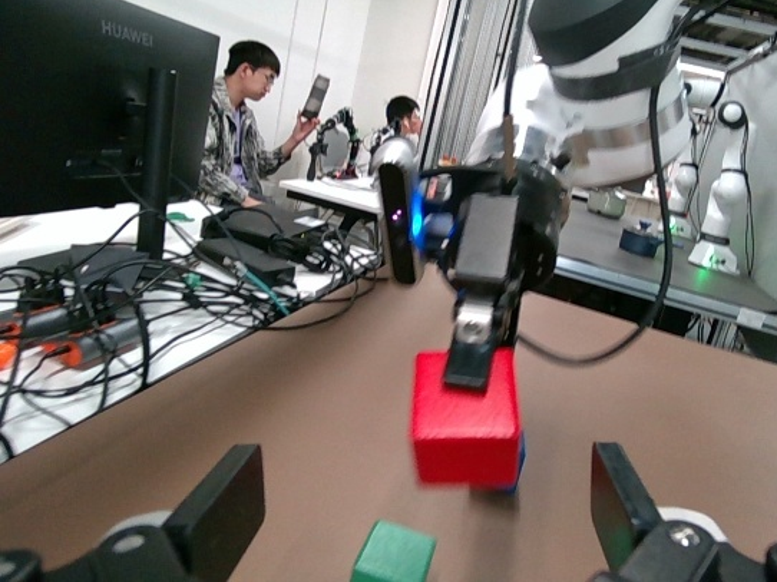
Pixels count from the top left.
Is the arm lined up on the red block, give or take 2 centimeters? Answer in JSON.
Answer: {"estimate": false}
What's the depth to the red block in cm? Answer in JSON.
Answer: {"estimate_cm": 30.7}
